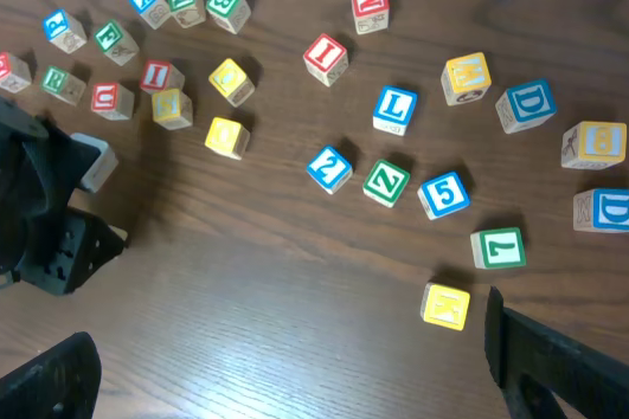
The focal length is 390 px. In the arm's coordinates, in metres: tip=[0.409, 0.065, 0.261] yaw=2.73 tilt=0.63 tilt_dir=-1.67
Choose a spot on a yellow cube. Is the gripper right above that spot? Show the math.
Yellow cube: pixel (444, 300)
Spot straight below the gripper: (345, 296)
Error right in the image ≈ 0.081 m
Error up in the image ≈ 0.000 m
Image right, in the arm's axes = (cos(yaw), sin(yaw)) = (cos(2.73), sin(2.73)) = (-0.916, 0.400)
Image up, in the arm's axes = (-sin(yaw), cos(yaw)) = (-0.400, -0.916)
Move = error right × image right + error up × image up = 0.081 × (-0.916, 0.400) + 0.000 × (-0.400, -0.916) = (-0.074, 0.032) m
Goal = tip + move = (0.409, 0.065) + (-0.074, 0.032) = (0.335, 0.097) m
Length of the move = √((-0.074)² + 0.032²) = 0.081 m
Lined up (within 0.02 m)? 0.081 ≥ 0.02, so no
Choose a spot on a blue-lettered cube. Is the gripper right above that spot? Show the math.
Blue-lettered cube: pixel (526, 107)
Spot straight below the gripper: (345, 296)
Error right in the image ≈ 0.150 m
Error up in the image ≈ 0.153 m
Image right, in the arm's axes = (cos(yaw), sin(yaw)) = (cos(2.73), sin(2.73)) = (-0.916, 0.400)
Image up, in the arm's axes = (-sin(yaw), cos(yaw)) = (-0.400, -0.916)
Move = error right × image right + error up × image up = 0.150 × (-0.916, 0.400) + 0.153 × (-0.400, -0.916) = (-0.199, -0.080) m
Goal = tip + move = (0.409, 0.065) + (-0.199, -0.080) = (0.210, -0.015) m
Length of the move = √((-0.199)² + (-0.080)²) = 0.214 m
Lined up (within 0.02 m)? 0.214 ≥ 0.02, so no
